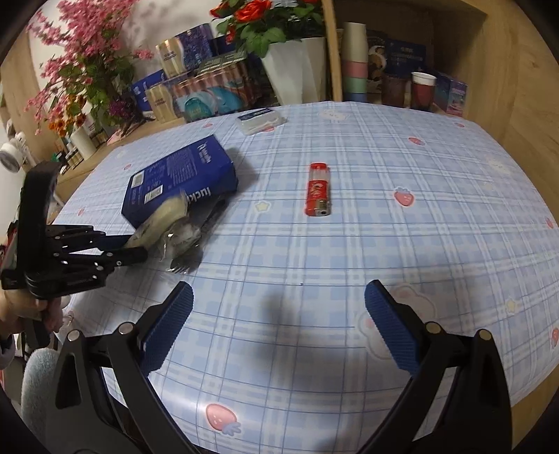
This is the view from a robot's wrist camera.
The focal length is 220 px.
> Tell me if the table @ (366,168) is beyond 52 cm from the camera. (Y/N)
N
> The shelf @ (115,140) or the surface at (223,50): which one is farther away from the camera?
the shelf @ (115,140)
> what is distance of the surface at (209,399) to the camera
approximately 11.4 cm
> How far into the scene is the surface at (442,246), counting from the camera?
approximately 16.6 cm
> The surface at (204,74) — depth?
approximately 42.0 cm
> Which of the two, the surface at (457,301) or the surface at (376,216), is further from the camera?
the surface at (376,216)
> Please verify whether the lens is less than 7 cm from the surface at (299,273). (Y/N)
N
